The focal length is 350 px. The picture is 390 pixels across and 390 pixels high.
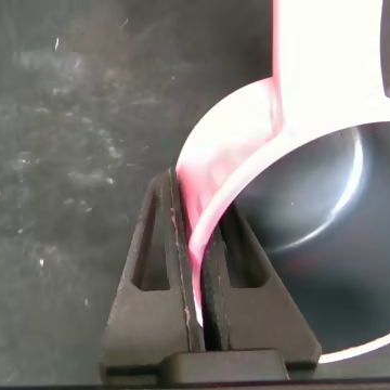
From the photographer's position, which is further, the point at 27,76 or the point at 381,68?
the point at 381,68

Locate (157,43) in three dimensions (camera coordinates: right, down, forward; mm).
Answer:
(-17, -67, 154)

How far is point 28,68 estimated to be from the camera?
146 millimetres

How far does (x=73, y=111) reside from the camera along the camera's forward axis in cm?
15.5

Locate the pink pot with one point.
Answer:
(356, 217)

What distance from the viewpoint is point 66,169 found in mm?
160

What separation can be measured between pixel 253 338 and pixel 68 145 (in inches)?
4.84

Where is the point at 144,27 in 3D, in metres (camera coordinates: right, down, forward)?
(-0.022, -0.073, 0.151)

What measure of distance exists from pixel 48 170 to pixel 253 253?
0.366 ft

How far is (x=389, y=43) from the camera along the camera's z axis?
0.592ft

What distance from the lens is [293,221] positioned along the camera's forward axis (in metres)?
0.144

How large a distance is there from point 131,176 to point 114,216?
22 mm

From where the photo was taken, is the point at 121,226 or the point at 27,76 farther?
the point at 121,226

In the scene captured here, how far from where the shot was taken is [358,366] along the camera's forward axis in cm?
24.0

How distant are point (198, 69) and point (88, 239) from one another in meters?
0.098

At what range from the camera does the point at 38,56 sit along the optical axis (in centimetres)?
14.5

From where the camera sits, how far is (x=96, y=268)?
0.178 meters
